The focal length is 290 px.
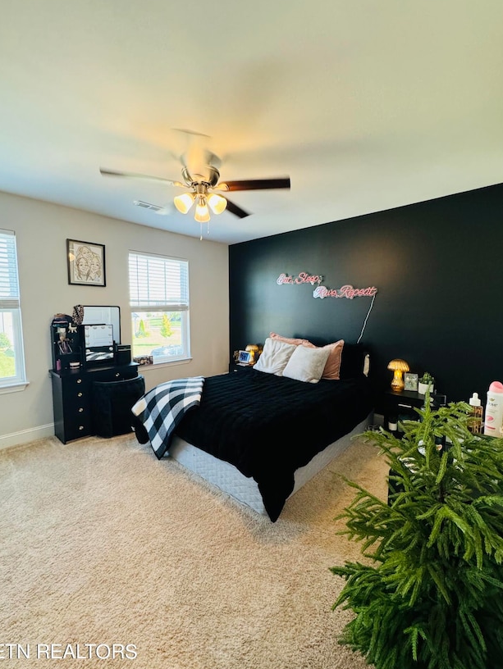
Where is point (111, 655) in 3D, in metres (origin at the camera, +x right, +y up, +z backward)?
(-0.61, -1.39, -1.26)

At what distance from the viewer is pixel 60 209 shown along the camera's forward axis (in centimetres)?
328

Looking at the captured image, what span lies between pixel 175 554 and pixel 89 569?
47 centimetres

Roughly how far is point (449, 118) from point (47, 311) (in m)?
3.98

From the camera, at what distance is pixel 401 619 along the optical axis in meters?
0.73

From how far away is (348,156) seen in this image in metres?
2.19

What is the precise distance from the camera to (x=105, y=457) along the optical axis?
283 centimetres

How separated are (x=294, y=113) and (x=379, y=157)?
0.89 metres

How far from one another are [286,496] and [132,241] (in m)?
3.57

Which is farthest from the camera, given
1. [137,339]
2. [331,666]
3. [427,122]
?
[137,339]

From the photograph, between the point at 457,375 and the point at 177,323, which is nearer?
the point at 457,375

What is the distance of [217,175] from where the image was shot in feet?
7.04

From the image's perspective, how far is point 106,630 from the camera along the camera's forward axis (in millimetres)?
1338

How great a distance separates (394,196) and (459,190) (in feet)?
2.01

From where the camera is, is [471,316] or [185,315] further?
[185,315]

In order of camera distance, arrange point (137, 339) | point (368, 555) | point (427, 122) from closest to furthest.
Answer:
point (368, 555) < point (427, 122) < point (137, 339)

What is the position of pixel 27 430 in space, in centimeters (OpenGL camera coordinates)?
(-244, -105, -315)

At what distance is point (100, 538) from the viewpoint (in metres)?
1.86

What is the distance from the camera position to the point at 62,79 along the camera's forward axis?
1.50m

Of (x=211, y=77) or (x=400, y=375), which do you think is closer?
(x=211, y=77)

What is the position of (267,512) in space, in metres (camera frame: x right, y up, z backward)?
(0.11, -1.21, -1.96)

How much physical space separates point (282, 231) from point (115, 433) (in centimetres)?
353

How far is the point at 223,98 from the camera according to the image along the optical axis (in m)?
1.61
